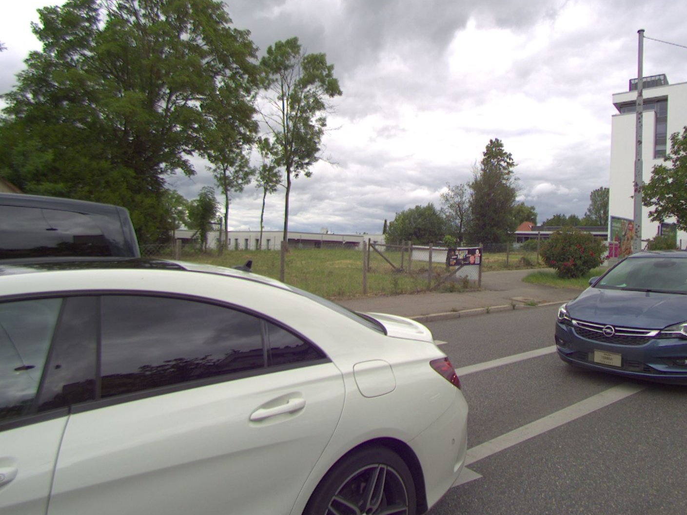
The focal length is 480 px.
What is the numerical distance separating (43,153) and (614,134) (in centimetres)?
7448

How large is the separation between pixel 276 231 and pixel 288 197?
2812cm

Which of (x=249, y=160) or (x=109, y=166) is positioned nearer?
(x=109, y=166)

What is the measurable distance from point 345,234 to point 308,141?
3511 centimetres

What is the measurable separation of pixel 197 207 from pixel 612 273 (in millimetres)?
24537

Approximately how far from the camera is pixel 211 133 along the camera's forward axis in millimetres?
23826

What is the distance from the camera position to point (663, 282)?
662cm

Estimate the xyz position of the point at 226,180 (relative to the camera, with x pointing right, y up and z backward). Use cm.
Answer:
(-961, 621, -4102)

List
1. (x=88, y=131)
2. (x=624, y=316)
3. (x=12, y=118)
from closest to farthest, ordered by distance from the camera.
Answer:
(x=624, y=316)
(x=12, y=118)
(x=88, y=131)

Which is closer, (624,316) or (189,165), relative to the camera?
(624,316)

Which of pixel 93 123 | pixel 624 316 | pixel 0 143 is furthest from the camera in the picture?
pixel 93 123

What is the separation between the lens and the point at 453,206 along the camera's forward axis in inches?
2373

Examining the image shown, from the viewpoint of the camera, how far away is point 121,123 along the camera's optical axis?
23115 millimetres

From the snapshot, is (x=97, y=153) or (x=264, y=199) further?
(x=264, y=199)

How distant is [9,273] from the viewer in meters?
1.62

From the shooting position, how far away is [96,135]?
23.4 m

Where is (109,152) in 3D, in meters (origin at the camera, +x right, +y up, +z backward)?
(-10.73, 4.68, -23.21)

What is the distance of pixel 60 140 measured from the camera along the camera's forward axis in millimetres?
21843

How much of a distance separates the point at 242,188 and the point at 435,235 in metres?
24.7

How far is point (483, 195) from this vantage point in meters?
57.4

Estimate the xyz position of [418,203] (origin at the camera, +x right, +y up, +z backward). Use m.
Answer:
(8.81, 6.09, -55.75)

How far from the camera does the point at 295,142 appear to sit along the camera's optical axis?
33.0 metres

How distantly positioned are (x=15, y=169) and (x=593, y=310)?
2271 centimetres
